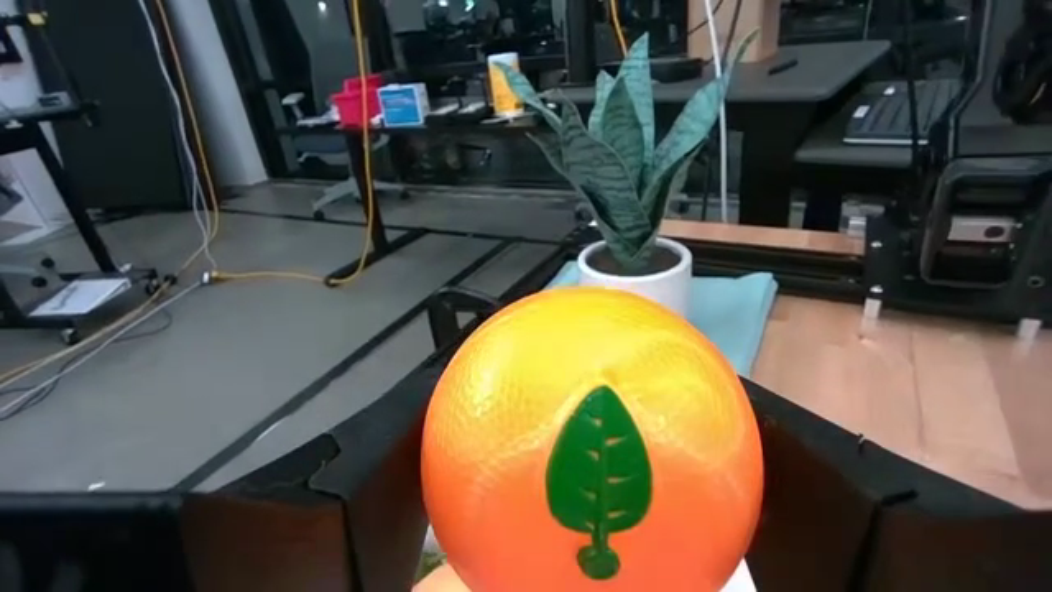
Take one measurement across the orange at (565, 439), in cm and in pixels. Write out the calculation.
Real span ≈ 4.9 cm
Edge pixels: (424, 439), (758, 439)
Apparent span = 758 - 424 = 334 px
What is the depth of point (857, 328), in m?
0.453
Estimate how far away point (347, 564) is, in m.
0.060
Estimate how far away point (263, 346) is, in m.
2.201
